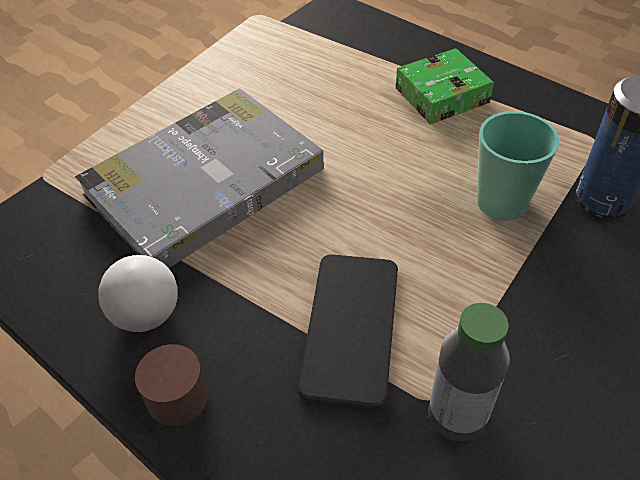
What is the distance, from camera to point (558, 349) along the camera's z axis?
1.833 ft

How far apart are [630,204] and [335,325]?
0.308 metres

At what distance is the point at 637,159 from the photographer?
0.585 metres

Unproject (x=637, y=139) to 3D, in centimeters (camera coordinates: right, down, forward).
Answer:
(26.9, -8.5, 56.9)

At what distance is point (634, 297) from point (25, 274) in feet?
1.810

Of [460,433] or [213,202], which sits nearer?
[460,433]

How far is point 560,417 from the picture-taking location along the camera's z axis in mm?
520

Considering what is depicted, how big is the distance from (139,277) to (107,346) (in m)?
0.078

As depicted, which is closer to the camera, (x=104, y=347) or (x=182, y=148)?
(x=104, y=347)

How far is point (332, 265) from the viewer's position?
0.611m

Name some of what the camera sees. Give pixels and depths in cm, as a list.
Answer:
- phone (350, 333): 56.4 cm
- can (614, 156): 59.2 cm

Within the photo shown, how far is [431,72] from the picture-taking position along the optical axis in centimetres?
75.9

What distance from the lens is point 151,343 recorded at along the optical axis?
57.3 cm

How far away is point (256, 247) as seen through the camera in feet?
2.094

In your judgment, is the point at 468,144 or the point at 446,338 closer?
the point at 446,338

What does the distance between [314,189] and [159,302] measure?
0.214m

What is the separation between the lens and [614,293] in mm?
593

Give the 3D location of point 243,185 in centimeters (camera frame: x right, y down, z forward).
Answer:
(-7.5, -5.3, 65.5)
